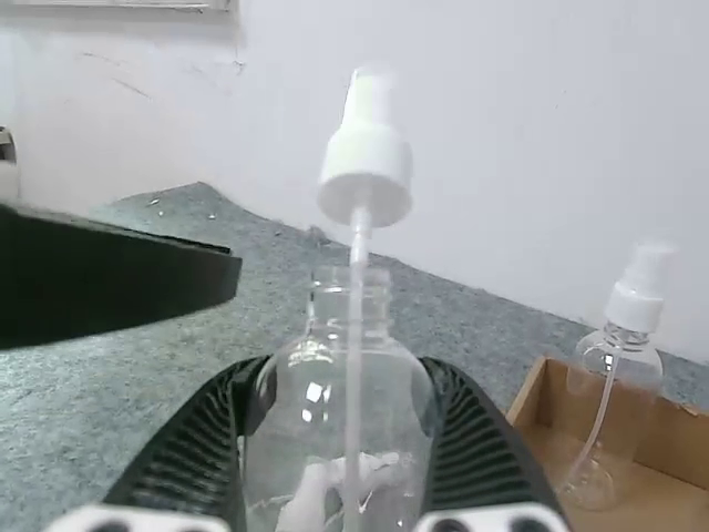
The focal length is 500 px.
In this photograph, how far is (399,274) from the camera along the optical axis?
544 mm

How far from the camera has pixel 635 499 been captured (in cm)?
29.9

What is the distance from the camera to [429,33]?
46.8 centimetres

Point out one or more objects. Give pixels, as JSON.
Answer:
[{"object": "clear bottle", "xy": [345, 421]}]

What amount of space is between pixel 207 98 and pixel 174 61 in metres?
0.074

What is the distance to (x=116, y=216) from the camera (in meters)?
0.638

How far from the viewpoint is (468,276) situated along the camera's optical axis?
532 mm

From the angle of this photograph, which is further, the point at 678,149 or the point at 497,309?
the point at 497,309

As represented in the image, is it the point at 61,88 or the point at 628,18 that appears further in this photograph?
the point at 61,88

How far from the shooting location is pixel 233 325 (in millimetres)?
431

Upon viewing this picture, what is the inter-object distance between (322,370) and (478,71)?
0.418 metres

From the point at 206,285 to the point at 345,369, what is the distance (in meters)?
0.060

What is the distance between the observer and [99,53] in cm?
77.4

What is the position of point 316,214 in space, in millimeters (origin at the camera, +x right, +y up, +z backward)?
(-62, 66, -624)

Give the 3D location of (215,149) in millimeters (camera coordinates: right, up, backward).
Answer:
(-208, 164, -694)

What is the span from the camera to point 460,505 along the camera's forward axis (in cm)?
8.0

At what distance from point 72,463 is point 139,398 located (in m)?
0.060

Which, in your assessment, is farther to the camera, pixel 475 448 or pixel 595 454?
pixel 595 454
